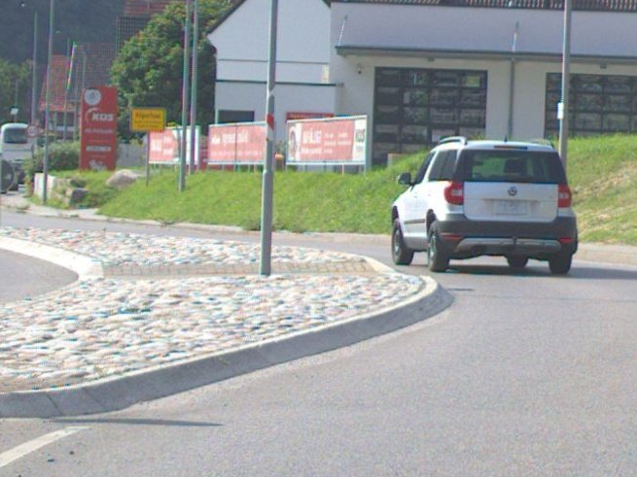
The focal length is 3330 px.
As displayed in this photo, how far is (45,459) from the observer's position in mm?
16017

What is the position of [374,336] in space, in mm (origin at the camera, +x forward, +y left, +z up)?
(25206, -428, -740)

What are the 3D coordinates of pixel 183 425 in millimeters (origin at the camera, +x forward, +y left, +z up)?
(17800, 718, -989)

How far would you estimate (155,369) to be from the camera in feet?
65.2

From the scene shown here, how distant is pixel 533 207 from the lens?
3993 cm

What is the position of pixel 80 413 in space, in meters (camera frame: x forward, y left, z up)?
(18.87, 1.34, -0.98)

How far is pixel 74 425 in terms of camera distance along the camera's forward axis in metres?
17.9

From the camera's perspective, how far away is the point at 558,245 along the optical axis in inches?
1577

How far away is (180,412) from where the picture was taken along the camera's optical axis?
60.7 ft

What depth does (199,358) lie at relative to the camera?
827 inches

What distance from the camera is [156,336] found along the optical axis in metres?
22.8

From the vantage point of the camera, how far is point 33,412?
18.7 meters
